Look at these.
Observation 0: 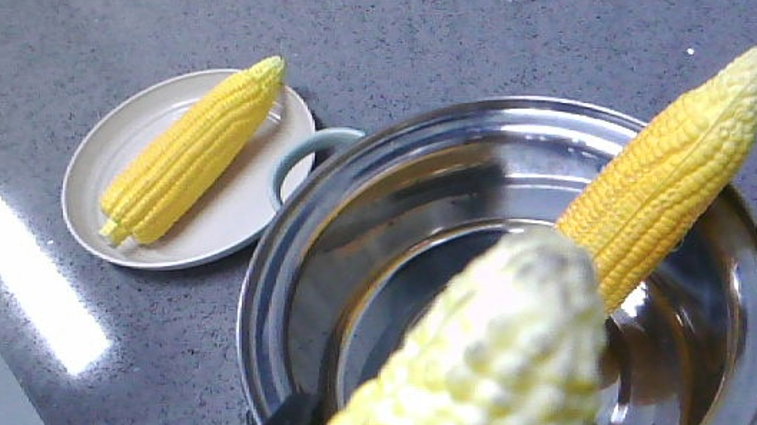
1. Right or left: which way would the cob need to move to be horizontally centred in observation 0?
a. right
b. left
a
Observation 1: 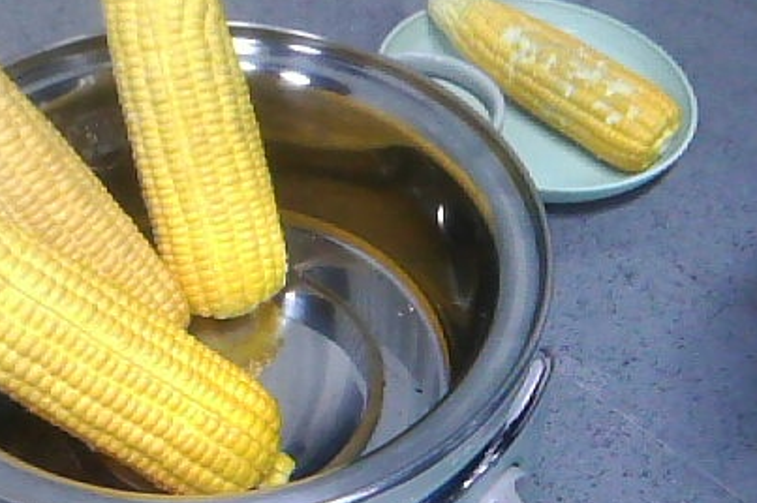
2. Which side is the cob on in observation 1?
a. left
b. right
b
